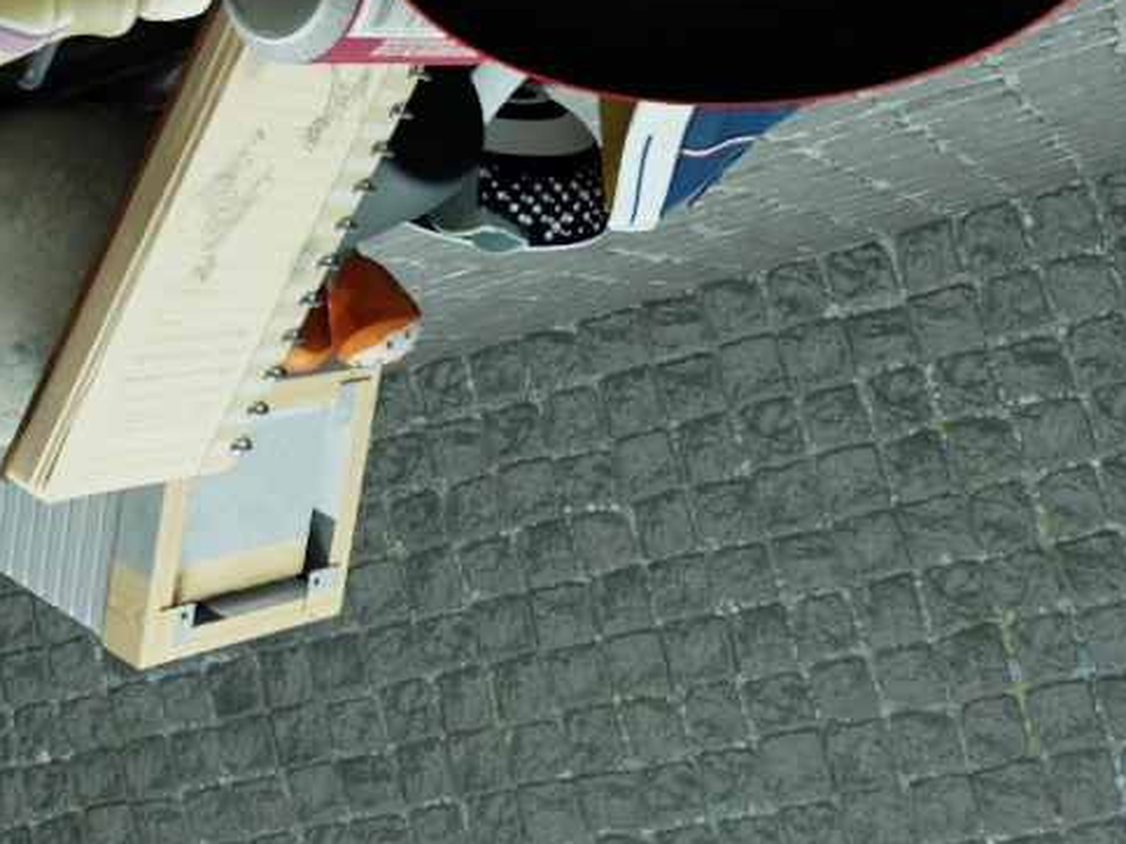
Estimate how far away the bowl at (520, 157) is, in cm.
110.9
